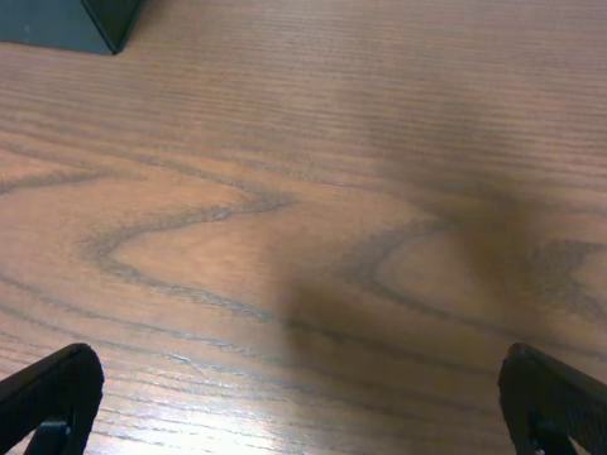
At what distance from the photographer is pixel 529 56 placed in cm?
25.3

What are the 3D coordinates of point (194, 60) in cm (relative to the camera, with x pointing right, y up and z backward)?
(-7.1, 10.9, -26.4)

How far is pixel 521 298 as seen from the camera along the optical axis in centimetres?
19.9

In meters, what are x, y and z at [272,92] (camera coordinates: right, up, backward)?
(-0.019, 0.083, -0.251)

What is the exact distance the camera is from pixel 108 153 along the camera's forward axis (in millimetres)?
241

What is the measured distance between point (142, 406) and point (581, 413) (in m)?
0.179

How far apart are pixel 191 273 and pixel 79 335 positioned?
63 mm

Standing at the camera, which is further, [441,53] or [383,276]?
[441,53]

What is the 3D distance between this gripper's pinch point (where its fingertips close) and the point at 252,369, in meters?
0.106

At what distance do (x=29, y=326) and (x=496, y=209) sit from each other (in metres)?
0.249

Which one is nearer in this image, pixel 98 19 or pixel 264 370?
pixel 264 370

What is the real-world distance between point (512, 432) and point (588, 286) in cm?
14.1

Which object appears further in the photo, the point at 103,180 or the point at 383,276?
the point at 103,180

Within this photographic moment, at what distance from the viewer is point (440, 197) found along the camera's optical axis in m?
0.221

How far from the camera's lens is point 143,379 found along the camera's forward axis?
19.4 cm

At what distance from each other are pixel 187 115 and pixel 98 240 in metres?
0.090

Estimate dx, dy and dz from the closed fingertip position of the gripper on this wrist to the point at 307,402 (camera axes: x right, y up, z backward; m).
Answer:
(0.003, -0.045, -0.092)

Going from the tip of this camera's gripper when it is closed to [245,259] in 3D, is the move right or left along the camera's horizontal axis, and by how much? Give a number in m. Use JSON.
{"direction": "left", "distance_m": 0.029}

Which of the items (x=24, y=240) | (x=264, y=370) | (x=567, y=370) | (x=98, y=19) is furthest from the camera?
(x=98, y=19)

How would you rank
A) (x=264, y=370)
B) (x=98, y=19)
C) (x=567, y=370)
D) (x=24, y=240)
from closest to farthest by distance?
1. (x=567, y=370)
2. (x=264, y=370)
3. (x=24, y=240)
4. (x=98, y=19)

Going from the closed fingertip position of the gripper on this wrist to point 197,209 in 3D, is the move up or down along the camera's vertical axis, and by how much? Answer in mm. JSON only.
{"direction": "up", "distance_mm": 45}

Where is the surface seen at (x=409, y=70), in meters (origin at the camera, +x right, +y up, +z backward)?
(0.065, 0.097, -0.253)

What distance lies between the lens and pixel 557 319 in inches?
7.68

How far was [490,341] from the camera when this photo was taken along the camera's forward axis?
19.3 centimetres

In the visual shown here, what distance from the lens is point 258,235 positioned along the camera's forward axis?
21.8cm

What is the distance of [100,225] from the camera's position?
0.736ft

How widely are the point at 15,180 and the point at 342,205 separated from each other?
0.192 m
